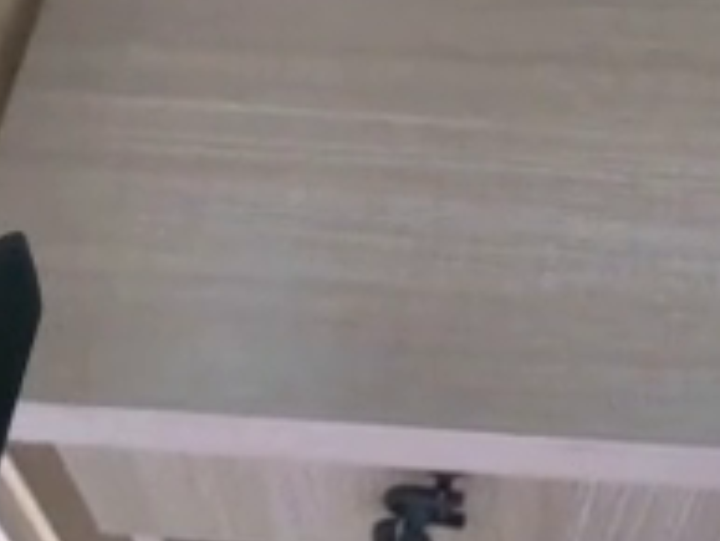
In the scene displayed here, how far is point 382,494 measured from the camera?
0.444 m

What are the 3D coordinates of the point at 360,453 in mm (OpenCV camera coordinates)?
(1, 61, 408)

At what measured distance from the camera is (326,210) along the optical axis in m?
0.445

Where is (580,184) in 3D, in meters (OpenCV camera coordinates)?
(0.081, -0.030, 0.450)

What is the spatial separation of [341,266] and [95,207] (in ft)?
0.304

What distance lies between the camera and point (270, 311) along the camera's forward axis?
42.1 cm

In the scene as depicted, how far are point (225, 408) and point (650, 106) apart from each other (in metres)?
0.201

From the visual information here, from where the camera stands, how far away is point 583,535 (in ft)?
1.613

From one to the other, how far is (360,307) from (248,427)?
0.056m

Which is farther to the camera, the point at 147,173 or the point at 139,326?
the point at 147,173

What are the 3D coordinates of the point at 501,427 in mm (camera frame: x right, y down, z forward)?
(46, 51, 393)

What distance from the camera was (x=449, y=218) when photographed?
44.2 cm

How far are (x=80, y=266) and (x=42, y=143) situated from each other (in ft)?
0.197

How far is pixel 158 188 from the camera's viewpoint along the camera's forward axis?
0.453 metres

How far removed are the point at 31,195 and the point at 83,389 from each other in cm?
8.5

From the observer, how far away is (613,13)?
50.2 centimetres

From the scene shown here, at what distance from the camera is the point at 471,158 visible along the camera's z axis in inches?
18.02

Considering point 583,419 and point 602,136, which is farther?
point 602,136

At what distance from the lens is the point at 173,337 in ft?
1.364

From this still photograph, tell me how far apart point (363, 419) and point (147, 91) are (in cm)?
16.6
